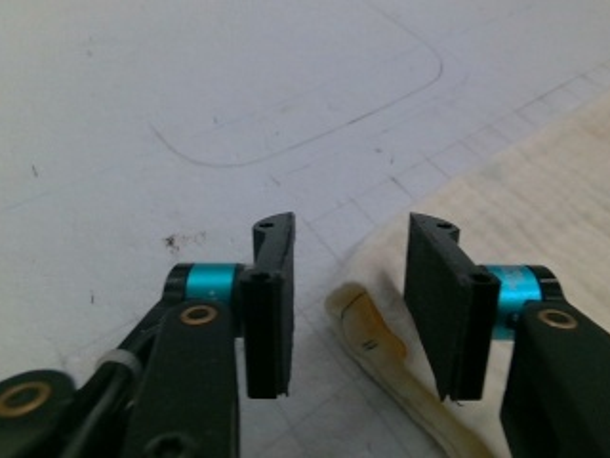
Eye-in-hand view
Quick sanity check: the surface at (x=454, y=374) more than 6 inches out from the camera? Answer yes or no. no
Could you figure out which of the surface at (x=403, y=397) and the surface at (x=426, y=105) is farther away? the surface at (x=426, y=105)
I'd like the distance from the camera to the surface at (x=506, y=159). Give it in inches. 6.6 inches
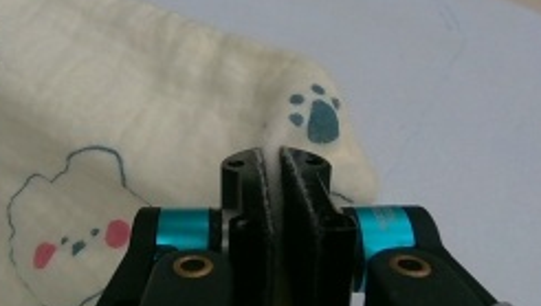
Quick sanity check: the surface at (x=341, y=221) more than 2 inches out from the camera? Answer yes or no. yes
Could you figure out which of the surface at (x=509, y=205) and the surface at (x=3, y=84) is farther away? the surface at (x=509, y=205)
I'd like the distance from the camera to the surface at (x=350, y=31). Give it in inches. 9.4 inches
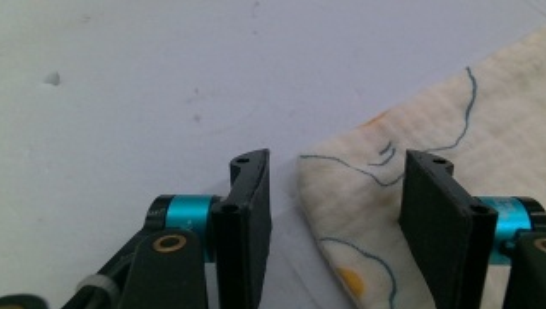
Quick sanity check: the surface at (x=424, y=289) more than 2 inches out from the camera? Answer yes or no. yes
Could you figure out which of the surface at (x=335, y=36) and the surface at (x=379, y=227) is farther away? the surface at (x=335, y=36)
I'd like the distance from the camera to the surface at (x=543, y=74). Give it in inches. 5.3 inches
